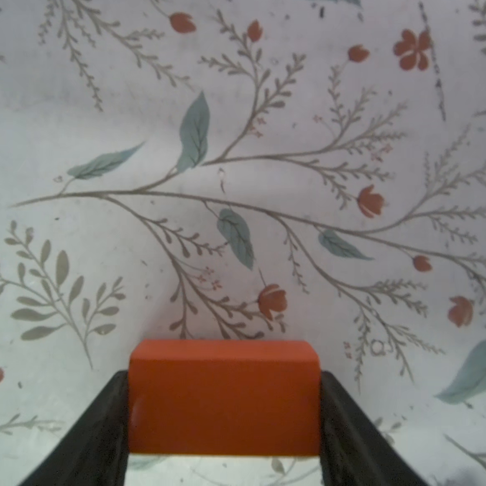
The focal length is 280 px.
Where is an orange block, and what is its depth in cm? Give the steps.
Pixel: (220, 397)
Edge pixels: (129, 396), (319, 399)
Size in the image = √((319 - 129)² + (399 - 396)²) = 190 px
Real size ≈ 5.9 cm
Distance from the camera = focal length × real size / size in the image = 280 × 5.9 / 190 = 8.7 cm
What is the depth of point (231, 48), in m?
0.11
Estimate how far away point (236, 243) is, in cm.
10.7
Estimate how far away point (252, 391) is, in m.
0.09
